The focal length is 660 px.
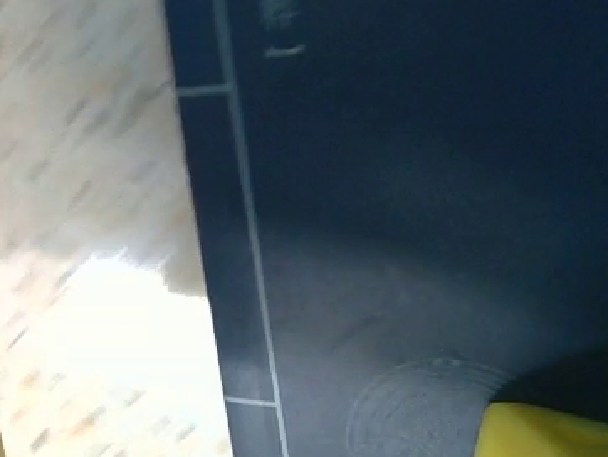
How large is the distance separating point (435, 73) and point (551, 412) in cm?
4.6

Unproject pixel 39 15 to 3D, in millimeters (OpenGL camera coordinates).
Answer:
(-43, 34, -101)

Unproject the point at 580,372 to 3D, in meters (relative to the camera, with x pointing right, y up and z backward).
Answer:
(0.036, -0.019, -0.091)

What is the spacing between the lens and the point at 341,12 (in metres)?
0.085

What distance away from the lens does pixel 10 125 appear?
10.9cm

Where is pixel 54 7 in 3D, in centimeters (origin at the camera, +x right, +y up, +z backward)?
(-4.0, 3.5, -10.0)

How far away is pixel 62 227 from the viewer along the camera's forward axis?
4.47 inches

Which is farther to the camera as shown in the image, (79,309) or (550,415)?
(79,309)

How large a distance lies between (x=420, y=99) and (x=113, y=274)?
6.2 cm

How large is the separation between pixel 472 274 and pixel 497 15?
0.110 feet

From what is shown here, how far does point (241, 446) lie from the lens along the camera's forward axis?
11.6 centimetres

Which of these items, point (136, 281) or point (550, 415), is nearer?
point (550, 415)

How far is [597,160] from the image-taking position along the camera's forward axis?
0.082m

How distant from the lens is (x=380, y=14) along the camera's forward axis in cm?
8.4

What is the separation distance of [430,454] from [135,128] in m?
0.068

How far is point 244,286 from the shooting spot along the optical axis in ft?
0.338

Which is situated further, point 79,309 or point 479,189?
point 79,309

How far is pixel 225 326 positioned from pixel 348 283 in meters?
0.023

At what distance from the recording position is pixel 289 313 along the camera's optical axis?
0.335 feet

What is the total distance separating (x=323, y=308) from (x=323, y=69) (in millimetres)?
35

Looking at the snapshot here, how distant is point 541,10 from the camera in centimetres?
7.9
